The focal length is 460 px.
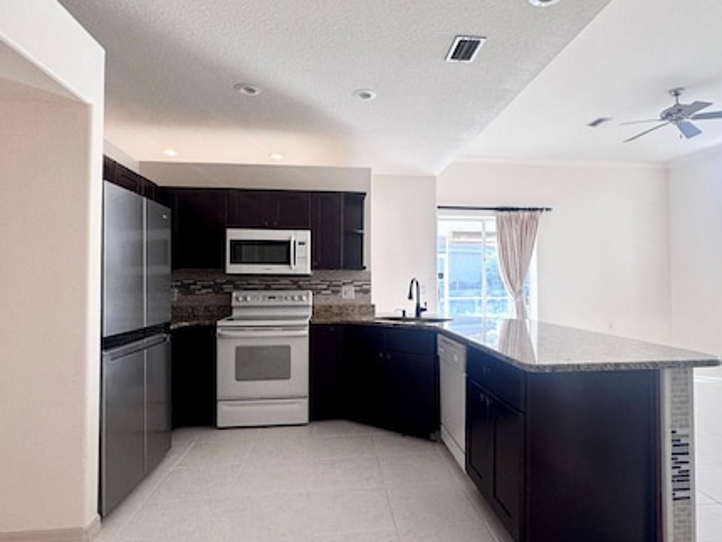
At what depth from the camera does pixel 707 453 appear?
9.78 ft

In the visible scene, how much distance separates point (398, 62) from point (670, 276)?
6.58 m

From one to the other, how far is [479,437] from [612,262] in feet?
19.1

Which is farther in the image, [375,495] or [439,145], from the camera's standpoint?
[439,145]

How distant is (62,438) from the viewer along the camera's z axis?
83.7 inches

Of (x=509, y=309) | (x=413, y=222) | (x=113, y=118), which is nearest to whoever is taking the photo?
(x=113, y=118)

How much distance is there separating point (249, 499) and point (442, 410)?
4.69ft

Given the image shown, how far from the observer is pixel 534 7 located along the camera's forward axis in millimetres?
2071

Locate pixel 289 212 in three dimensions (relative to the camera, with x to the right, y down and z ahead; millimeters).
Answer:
(-637, -543, 4285)

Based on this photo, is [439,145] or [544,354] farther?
[439,145]

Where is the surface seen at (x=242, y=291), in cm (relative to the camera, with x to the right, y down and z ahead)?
(-108, 19, 437)

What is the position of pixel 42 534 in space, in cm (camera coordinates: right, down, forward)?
(-140, 117, 213)

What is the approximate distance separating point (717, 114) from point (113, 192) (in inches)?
200

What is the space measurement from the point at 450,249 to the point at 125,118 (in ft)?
15.3

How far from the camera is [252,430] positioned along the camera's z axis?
149 inches

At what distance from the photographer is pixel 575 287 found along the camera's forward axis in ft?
22.7

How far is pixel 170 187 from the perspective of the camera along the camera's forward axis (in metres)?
4.40

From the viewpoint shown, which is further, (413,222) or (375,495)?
(413,222)

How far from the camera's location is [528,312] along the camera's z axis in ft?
22.5

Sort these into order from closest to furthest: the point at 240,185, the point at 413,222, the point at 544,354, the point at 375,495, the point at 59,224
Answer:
the point at 544,354
the point at 59,224
the point at 375,495
the point at 240,185
the point at 413,222

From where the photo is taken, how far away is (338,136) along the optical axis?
4.20 meters

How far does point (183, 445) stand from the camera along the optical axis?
11.3 feet

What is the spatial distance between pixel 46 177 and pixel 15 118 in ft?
0.92
